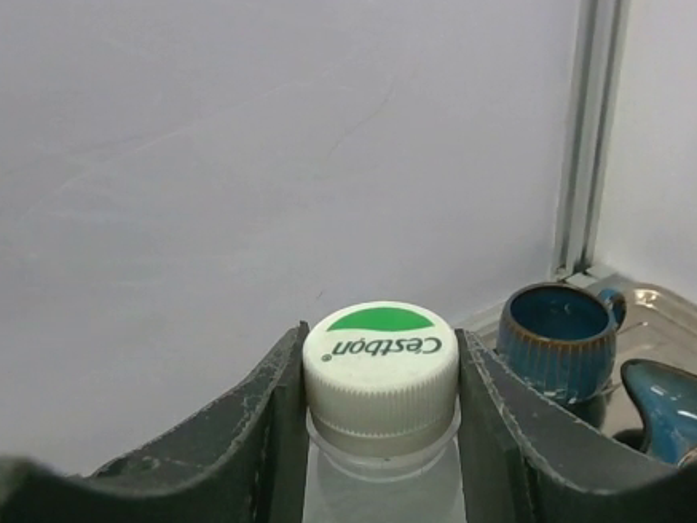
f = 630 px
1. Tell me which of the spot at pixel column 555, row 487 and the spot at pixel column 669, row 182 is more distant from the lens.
The spot at pixel column 669, row 182.
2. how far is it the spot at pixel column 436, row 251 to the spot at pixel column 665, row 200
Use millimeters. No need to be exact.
213mm.
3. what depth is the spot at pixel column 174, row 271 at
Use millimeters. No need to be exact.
440mm.
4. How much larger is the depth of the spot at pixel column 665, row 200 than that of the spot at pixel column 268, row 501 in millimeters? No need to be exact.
451mm.
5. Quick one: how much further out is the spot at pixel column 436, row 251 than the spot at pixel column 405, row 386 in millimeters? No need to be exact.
441mm.
